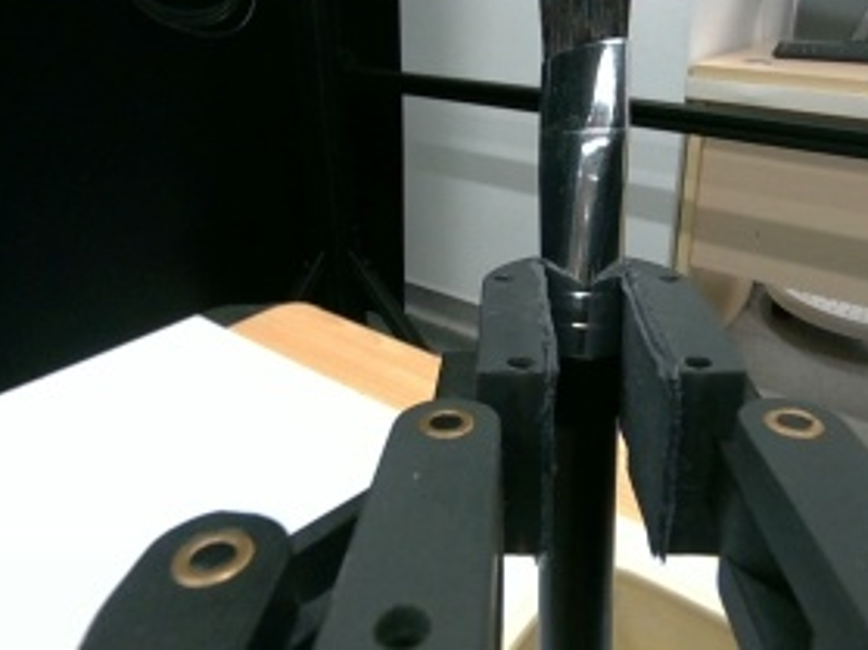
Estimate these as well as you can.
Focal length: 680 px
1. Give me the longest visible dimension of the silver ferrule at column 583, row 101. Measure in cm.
4 cm
